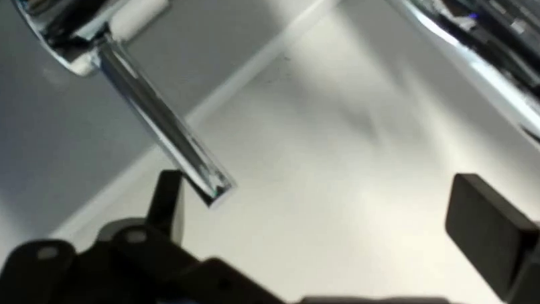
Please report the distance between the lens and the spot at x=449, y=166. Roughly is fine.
about 24 centimeters

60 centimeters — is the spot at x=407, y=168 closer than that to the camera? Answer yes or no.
yes

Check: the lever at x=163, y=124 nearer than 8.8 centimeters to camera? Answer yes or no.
no

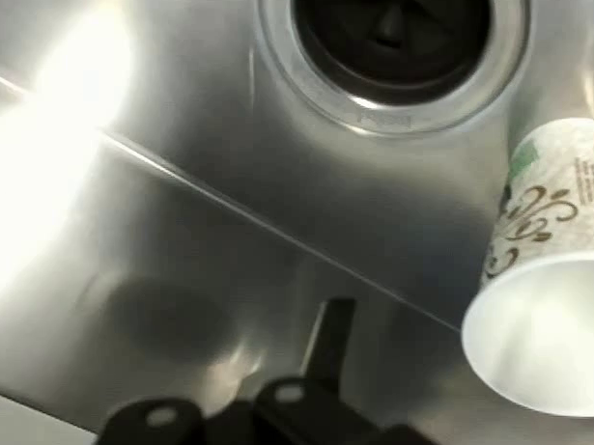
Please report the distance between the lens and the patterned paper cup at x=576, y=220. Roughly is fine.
about 24 centimeters

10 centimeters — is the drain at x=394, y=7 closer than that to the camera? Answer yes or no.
no

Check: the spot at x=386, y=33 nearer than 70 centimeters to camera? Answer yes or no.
yes

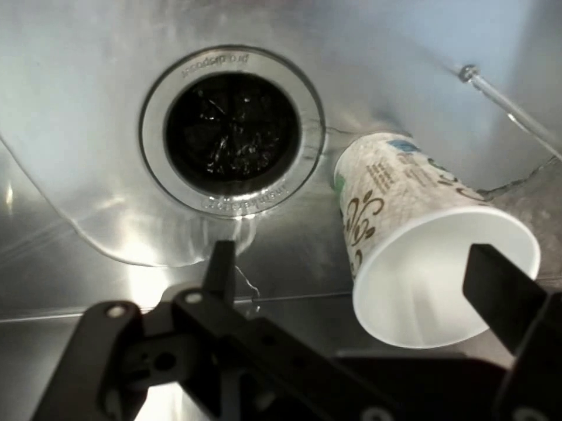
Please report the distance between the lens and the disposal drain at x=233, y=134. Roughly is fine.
about 29 centimeters

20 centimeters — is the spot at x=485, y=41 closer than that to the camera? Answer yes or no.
no

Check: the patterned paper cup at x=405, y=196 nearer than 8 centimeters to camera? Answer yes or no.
no

